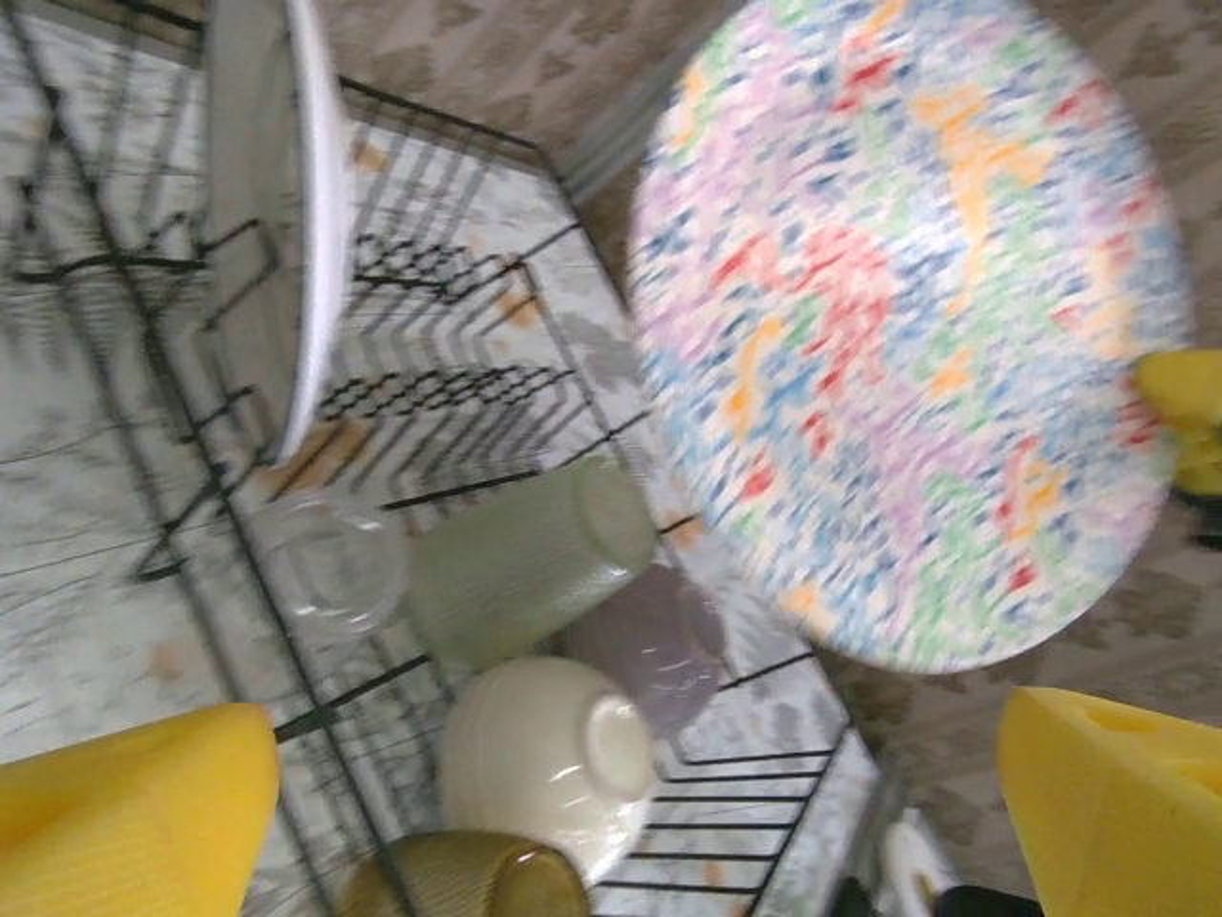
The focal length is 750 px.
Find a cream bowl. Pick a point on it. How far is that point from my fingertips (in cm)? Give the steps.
Where the fingertips would meet: pixel (631, 731), depth ≈ 9.4 cm
Cream bowl: pixel (545, 746), depth ≈ 32.6 cm
Forward = object depth − fingertip depth = 32.6 − 9.4 = 23.2 cm
Right of the fingertips ≈ -3.4 cm
Down from the fingertips ≈ 9.1 cm
Total distance = √(forward² + right² + down²) = √(23.2² + (-3.4)² + 9.1²) = 25.2 cm
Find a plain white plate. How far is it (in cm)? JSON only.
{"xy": [277, 132], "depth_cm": 29.7}
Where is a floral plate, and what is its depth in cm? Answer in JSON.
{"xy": [909, 268], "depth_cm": 27.2}
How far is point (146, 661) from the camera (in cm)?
29.1
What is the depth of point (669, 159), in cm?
22.5
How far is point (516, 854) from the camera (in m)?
0.258
